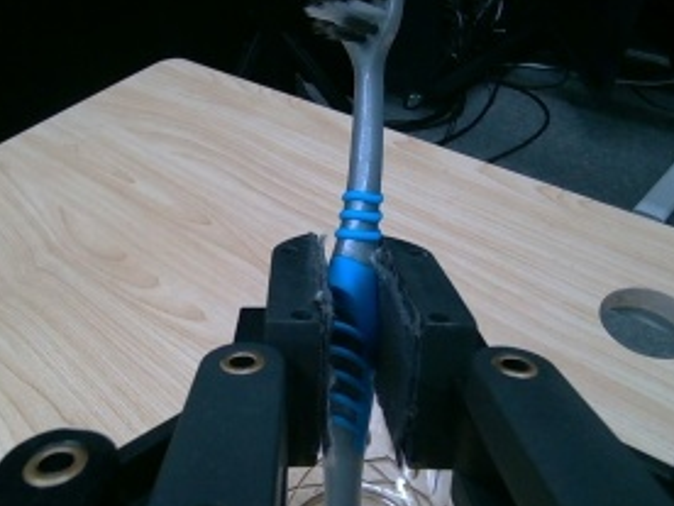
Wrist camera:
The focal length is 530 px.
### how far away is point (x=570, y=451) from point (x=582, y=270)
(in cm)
My estimate is 30.3 centimeters.

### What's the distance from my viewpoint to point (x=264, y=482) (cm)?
I'd say 5.2 centimeters.

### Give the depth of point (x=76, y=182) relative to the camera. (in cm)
44.9 centimeters or so.

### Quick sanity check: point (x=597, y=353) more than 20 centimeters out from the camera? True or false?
True.

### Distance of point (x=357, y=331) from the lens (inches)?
Maybe 3.8 inches.

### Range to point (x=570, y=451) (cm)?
It's about 5.8 centimeters away.

